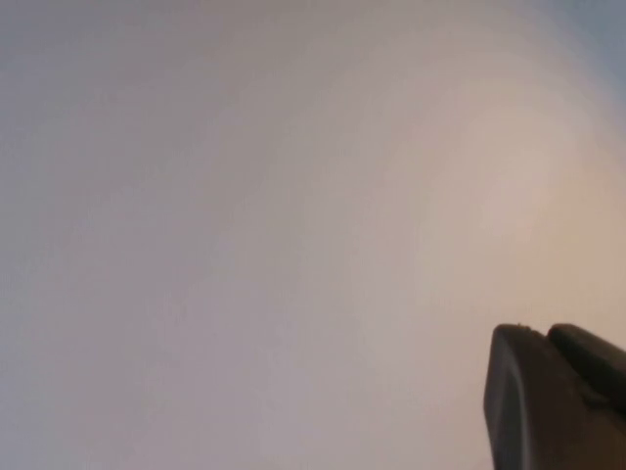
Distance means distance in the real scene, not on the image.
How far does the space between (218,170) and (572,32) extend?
594 mm

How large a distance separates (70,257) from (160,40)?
27.6 cm

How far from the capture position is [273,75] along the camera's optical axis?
0.743m

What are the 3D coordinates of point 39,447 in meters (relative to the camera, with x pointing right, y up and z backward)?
(-0.274, -0.208, -0.605)

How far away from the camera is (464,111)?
824mm

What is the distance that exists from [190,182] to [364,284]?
0.245 meters

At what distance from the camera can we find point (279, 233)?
0.711 metres

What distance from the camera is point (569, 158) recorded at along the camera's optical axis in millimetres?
869

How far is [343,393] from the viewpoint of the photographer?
703mm

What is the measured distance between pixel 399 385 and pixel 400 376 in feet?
0.035

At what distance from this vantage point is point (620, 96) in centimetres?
91.5

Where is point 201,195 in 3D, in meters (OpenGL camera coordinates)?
(-0.126, 0.056, -0.692)

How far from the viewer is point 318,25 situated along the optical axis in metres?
0.771

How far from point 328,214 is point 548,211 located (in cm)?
33.2

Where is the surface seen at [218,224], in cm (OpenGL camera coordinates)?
(-10.6, 2.2, -69.0)

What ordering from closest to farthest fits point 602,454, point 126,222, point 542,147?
1. point 602,454
2. point 126,222
3. point 542,147

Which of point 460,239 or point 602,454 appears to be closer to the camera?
point 602,454

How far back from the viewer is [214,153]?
70.6cm

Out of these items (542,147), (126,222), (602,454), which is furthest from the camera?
(542,147)

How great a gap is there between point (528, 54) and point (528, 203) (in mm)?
225

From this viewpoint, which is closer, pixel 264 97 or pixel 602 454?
pixel 602 454

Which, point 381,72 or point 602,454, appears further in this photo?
point 381,72

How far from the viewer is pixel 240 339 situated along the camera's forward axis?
67.7 centimetres
